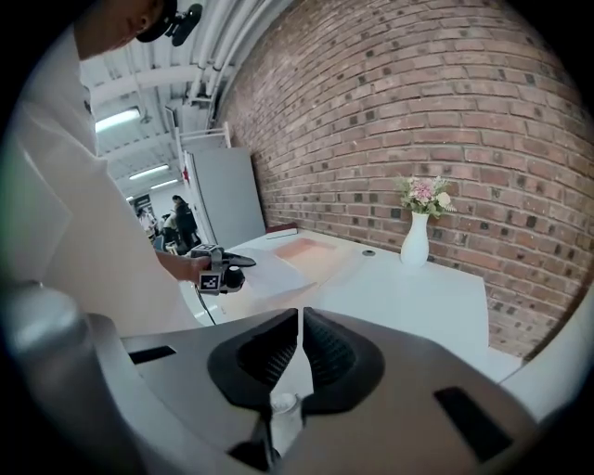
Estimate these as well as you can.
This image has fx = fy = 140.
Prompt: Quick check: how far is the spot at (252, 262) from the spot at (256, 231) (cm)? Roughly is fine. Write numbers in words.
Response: One hundred ten centimetres.

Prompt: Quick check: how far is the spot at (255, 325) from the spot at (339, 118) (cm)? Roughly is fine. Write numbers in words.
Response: Eighty-seven centimetres.

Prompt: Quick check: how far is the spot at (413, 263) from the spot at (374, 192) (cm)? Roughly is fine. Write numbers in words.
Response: Thirty-six centimetres.

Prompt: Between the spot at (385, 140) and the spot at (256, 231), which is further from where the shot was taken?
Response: The spot at (256, 231).

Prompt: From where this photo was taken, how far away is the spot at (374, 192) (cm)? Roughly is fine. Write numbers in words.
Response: Sixty-one centimetres.

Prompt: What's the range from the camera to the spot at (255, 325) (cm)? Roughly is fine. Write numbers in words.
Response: Eight centimetres.

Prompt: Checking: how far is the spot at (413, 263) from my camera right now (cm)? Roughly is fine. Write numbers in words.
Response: Forty-six centimetres.

